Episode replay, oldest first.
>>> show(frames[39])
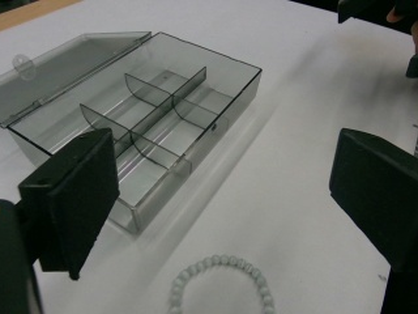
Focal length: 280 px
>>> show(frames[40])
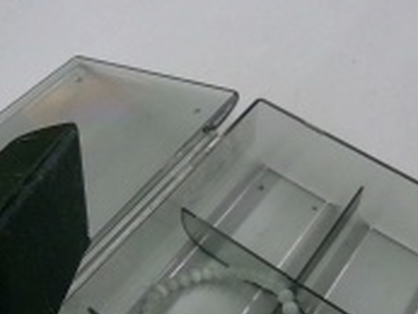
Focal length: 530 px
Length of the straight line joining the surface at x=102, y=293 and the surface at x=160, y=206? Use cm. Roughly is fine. About 4 centimetres
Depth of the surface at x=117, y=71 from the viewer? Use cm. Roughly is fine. About 32 centimetres
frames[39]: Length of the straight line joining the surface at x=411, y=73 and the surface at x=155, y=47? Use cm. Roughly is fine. About 24 centimetres
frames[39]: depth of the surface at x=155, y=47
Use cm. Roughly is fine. About 31 centimetres
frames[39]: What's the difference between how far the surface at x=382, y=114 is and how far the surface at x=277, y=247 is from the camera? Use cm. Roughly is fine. About 10 centimetres
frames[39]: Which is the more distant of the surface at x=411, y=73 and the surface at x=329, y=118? The surface at x=329, y=118
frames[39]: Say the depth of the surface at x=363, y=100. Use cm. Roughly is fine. About 32 centimetres
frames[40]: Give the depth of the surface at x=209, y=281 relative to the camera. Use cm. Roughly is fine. About 24 centimetres
